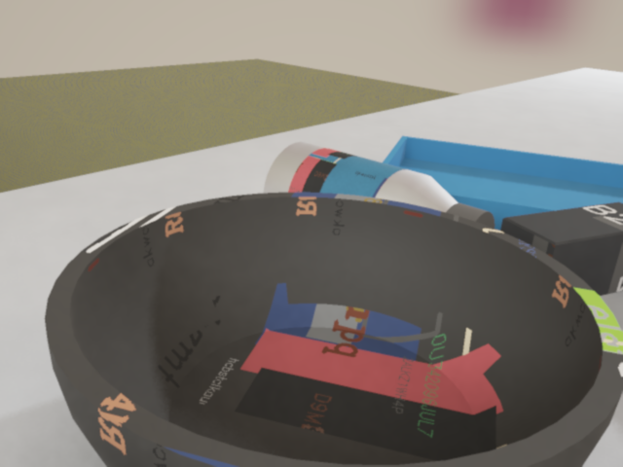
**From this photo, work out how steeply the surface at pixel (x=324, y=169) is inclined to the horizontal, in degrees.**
36

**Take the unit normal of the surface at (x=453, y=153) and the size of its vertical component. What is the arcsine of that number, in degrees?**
0

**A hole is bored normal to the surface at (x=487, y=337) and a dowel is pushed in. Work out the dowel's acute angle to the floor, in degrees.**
34

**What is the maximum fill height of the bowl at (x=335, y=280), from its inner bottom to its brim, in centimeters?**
4

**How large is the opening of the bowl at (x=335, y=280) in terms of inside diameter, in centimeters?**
13

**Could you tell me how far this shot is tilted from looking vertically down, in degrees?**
67

